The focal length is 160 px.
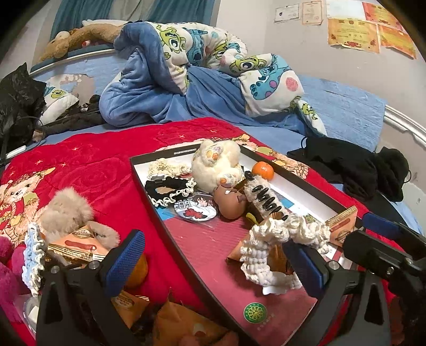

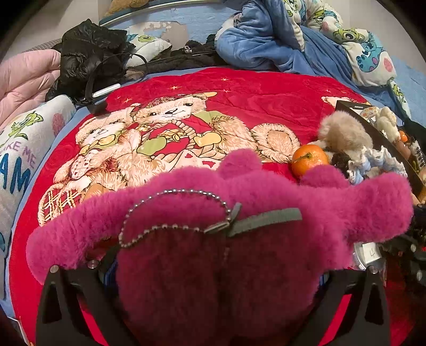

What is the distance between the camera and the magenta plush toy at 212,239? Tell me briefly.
5.2 cm.
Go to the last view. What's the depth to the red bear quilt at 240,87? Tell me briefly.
Somewhere near 32.9 cm.
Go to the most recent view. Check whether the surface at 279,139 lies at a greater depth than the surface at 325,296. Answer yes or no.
yes
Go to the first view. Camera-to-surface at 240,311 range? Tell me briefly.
The camera is 9.8 cm from the surface at 240,311.
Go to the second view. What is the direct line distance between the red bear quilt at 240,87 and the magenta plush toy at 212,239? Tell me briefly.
That's roughly 37.0 cm.
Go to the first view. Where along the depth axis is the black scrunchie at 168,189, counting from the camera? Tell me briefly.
About 21.0 cm from the camera.
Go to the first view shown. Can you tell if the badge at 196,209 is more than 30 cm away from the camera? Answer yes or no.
no
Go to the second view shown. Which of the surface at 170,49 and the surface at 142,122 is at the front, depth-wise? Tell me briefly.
That's the surface at 142,122.
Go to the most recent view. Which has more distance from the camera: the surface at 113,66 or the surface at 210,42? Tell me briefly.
The surface at 210,42 is more distant.
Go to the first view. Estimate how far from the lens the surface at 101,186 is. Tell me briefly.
Maybe 22.6 cm.
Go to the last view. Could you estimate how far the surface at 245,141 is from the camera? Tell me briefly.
17.9 cm.
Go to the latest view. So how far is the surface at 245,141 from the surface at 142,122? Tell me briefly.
~16.0 cm
